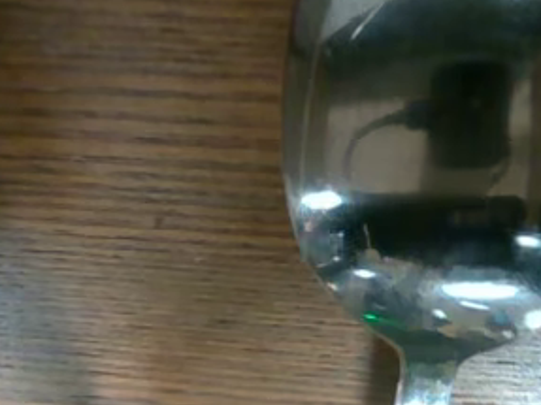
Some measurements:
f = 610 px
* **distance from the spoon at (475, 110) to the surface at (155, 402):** 0.074 m.
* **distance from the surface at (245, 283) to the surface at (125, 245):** 0.019 m.
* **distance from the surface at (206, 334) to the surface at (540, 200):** 0.057 m.
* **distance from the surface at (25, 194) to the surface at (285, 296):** 0.040 m.
